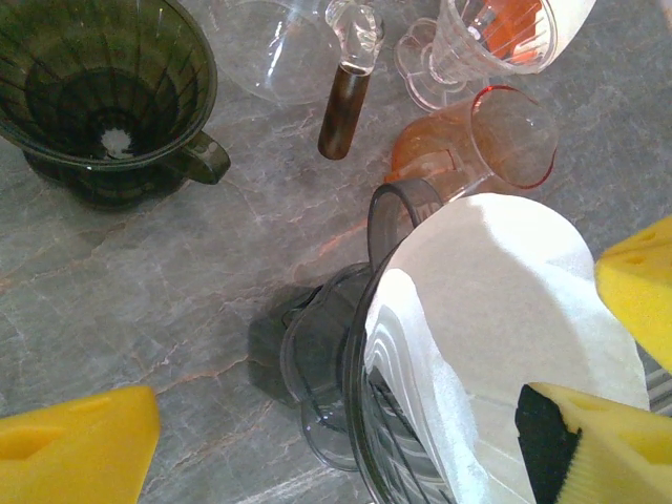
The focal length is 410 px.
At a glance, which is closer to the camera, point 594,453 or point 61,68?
point 594,453

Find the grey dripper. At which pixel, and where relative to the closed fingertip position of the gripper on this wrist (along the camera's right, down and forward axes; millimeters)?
[326, 389], offset (-3, 24, 84)

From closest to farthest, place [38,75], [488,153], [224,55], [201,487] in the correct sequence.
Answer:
[38,75] → [201,487] → [488,153] → [224,55]

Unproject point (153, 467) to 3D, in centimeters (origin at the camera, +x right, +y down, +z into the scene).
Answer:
(-10.1, 12.2, 23.3)

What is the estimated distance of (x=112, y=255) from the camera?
0.247m

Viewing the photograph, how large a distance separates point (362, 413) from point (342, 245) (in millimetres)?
206

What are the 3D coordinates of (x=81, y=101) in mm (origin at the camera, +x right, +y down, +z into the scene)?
(-144, -87, 235)

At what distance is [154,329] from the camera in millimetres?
248

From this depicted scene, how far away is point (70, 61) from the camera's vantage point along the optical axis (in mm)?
219

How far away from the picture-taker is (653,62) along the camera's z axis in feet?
1.734

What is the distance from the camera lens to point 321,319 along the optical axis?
0.594 feet

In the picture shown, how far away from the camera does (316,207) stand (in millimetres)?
305

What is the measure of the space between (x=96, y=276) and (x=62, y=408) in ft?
0.608

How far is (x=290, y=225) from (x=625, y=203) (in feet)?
1.258

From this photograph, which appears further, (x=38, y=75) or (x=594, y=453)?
(x=38, y=75)

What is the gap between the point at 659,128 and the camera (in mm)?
503

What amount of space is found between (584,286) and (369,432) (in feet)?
0.302

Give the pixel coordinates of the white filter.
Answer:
(505,305)

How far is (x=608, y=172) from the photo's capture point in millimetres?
446
